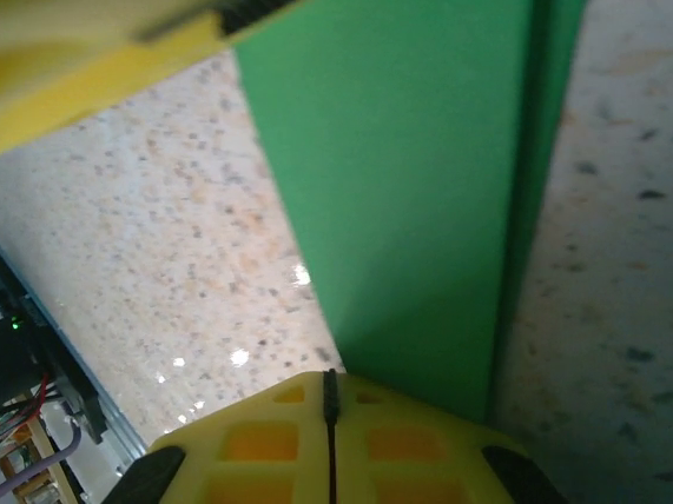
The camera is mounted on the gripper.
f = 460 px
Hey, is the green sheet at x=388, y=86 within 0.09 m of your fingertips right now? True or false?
true

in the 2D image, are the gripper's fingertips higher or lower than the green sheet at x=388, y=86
lower

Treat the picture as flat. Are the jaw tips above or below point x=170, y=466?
above

